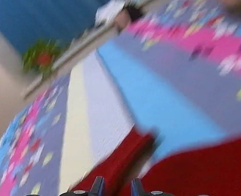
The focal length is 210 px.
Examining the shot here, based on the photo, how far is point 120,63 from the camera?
0.82m

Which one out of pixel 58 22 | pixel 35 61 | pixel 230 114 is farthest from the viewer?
pixel 58 22

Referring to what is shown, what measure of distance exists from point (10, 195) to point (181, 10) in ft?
3.36

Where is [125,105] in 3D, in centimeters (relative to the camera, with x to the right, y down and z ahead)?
(1.1, 1.7, 51.4)

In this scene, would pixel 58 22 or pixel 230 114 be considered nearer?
pixel 230 114

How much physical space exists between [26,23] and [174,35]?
2036 mm

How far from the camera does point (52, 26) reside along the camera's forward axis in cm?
226.3

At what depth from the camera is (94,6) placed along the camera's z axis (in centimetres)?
223.8

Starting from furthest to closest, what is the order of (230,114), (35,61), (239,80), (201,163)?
(35,61) → (239,80) → (230,114) → (201,163)

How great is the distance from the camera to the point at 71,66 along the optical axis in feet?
5.87

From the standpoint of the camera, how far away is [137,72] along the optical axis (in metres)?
0.64

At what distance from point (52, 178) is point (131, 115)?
0.23 m

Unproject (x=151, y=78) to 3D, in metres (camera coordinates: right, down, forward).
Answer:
(0.079, -0.051, 0.549)

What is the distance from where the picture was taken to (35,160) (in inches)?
23.42

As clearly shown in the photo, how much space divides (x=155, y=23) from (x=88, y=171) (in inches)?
33.51

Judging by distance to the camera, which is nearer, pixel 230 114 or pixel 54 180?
pixel 230 114

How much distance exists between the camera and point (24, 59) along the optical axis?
192.7cm

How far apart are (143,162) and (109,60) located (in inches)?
27.01

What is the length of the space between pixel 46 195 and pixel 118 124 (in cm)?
22.2

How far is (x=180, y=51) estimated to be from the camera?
58.6cm

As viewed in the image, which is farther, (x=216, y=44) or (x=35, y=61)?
(x=35, y=61)

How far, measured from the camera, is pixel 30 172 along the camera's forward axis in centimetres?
54.5

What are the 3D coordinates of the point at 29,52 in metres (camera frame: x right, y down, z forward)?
(-0.874, -0.464, 1.921)
